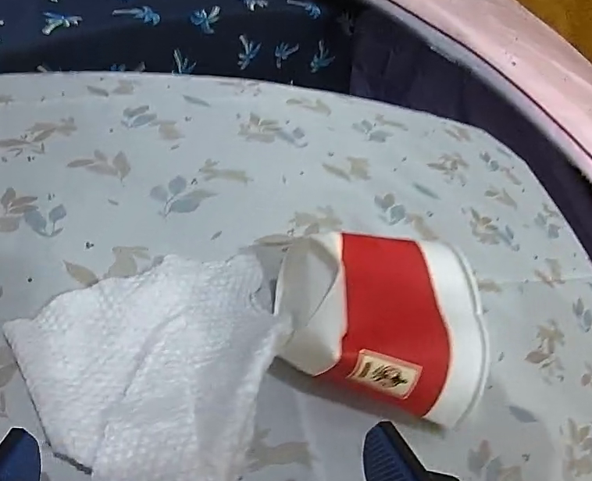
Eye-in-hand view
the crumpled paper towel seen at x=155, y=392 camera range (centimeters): 15.3
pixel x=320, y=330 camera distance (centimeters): 16.8
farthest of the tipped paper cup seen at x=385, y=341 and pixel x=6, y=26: pixel x=6, y=26
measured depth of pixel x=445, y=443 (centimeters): 19.2
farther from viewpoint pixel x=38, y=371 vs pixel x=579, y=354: pixel x=579, y=354
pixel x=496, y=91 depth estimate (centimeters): 50.6
